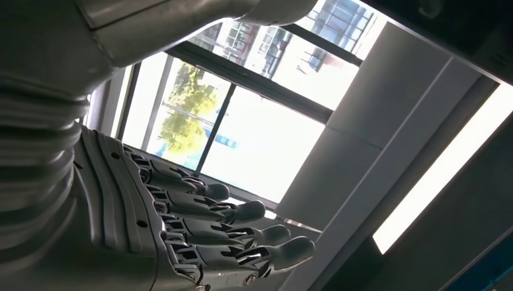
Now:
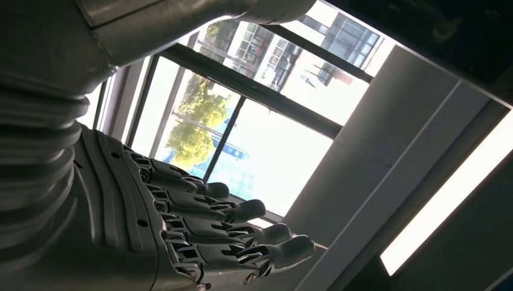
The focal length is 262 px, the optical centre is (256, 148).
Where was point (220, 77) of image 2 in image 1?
[210, 65]
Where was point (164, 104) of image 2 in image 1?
[153, 95]
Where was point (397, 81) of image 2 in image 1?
[386, 64]
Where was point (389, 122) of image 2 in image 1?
[380, 106]
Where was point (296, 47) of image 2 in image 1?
[286, 33]
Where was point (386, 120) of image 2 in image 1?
[376, 104]
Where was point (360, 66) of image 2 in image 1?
[351, 51]
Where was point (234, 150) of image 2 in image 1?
[227, 139]
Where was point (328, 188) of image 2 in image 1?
[321, 174]
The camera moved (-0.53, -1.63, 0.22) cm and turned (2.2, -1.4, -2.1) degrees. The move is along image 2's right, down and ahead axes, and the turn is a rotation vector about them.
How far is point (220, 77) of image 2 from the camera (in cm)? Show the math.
Match in image 1: (210, 65)
Lens distortion: small
Without the rotation = (210, 65) rotated by (-2.2, 1.4, 2.1) degrees = (220, 75)
Parallax in y = 75 - 77 = -2 px, too small to triangulate
Depth by eye ≈ 228.9 cm
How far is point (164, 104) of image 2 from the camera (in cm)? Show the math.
Match in image 1: (153, 95)
Lens distortion: small
Without the rotation = (153, 95) rotated by (-2.2, 1.4, 2.1) degrees = (163, 102)
Parallax in y = 102 - 104 = -2 px, too small to triangulate
Depth by eye ≈ 243.6 cm
